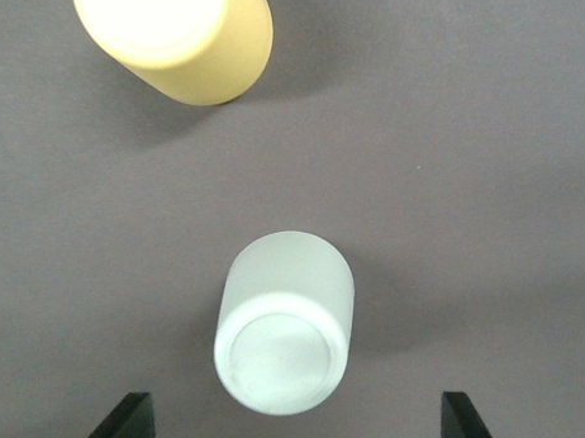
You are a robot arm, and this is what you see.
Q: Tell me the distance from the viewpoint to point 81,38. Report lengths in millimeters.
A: 265 mm
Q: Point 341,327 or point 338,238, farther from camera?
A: point 338,238
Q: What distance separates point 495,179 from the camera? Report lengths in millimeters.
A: 274 mm
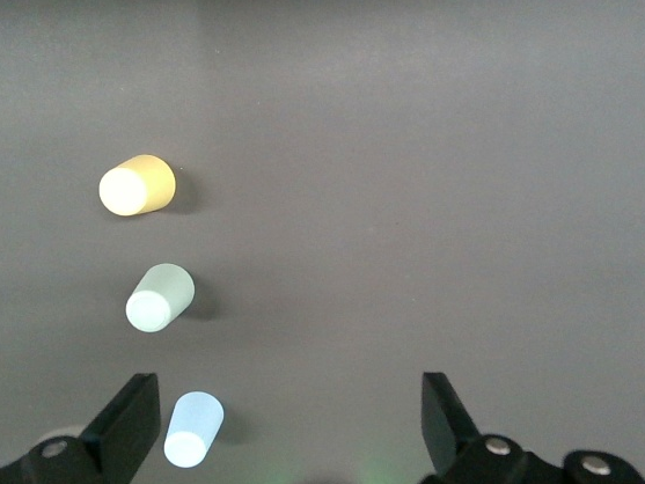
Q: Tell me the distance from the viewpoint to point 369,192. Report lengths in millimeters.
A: 613 mm
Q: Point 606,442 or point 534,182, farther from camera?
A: point 606,442
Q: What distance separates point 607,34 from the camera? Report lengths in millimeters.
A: 572 mm
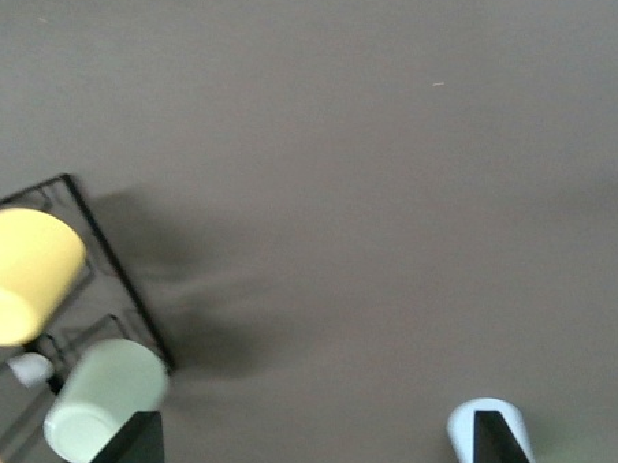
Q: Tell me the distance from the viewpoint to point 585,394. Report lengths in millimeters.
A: 558 mm
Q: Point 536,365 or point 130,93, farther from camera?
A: point 536,365
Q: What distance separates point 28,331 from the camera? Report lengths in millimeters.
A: 381 mm
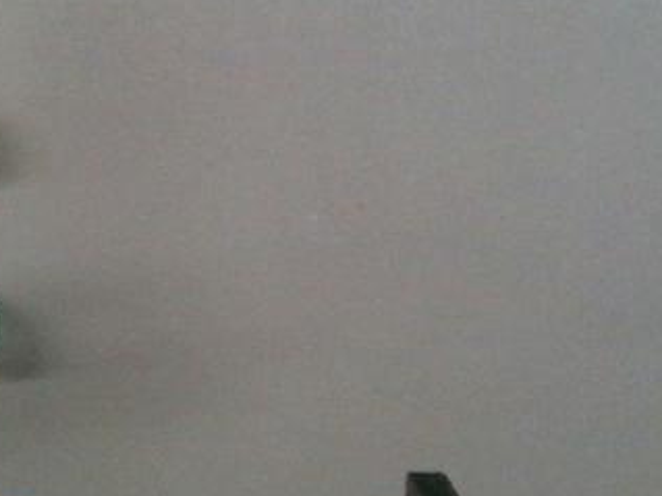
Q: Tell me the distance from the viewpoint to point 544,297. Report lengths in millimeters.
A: 680 mm
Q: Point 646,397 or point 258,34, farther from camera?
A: point 646,397
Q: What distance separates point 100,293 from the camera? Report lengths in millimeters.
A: 619 mm
